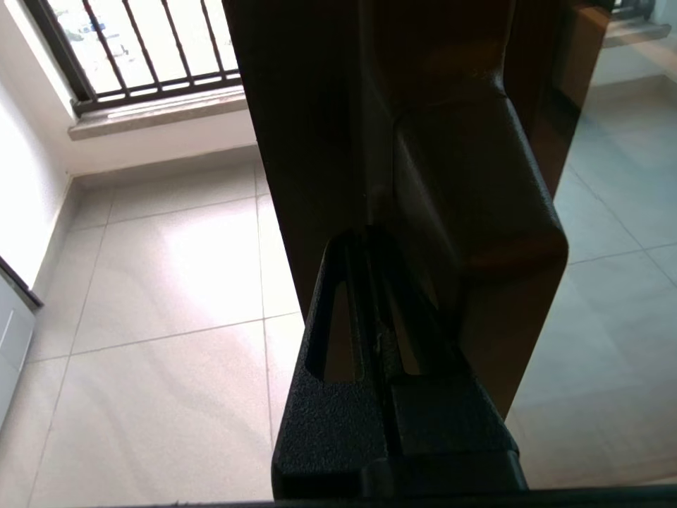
Which would the camera see as farther away: pixel column 33, row 390 or pixel column 104, row 89? Reply in plain English.
Between pixel column 104, row 89 and pixel column 33, row 390, the one that lies farther from the camera is pixel column 104, row 89.
Is pixel column 25, row 389 in front of pixel column 80, row 79, as seen from the camera? (Y/N)
Y
distance camera pixel column 586, row 253
Reply in plain English.
Seen from the camera, pixel column 586, row 253 lies at a depth of 1.45 meters.
Depth to pixel column 43, row 197, please. Reply in plain English.
The z-distance from the camera to pixel column 43, row 197 is 1.71 meters.
what is distance of pixel column 642, row 111 to the camera
Reply in plain English.
Pixel column 642, row 111 appears at a camera distance of 1.84 meters.
